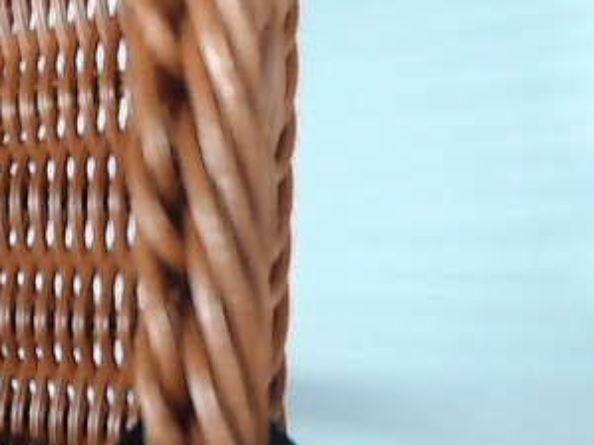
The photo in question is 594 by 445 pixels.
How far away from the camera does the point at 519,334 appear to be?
0.934ft

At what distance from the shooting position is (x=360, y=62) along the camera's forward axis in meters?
0.345

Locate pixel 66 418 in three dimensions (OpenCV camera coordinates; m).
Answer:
(-0.046, 0.039, 0.174)

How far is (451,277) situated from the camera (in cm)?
30.0

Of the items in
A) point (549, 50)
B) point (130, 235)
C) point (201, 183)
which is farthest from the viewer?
point (549, 50)

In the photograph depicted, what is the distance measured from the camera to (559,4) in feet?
1.045

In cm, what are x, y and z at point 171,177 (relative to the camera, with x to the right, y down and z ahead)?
(-1.3, -0.5, 9.5)

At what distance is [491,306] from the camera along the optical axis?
0.956ft

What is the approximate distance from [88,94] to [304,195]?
16.5 cm

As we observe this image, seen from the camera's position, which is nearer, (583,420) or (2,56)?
(2,56)

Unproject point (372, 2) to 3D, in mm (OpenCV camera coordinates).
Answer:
(29, -85, 353)

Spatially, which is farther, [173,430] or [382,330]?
[382,330]

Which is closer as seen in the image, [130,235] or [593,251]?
[130,235]

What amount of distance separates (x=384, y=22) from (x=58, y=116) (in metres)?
0.193

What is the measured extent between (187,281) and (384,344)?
0.212 m

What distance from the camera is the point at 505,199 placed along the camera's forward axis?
0.991 ft

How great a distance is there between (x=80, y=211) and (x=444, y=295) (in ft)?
0.511

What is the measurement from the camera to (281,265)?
0.367 ft

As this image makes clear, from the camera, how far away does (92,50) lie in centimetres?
17.8

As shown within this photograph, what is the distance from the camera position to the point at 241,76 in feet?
0.307

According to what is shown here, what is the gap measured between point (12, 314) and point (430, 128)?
183 mm

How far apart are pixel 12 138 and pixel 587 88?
19.5cm

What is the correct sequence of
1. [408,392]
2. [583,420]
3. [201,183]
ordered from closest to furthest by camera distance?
[201,183] → [583,420] → [408,392]
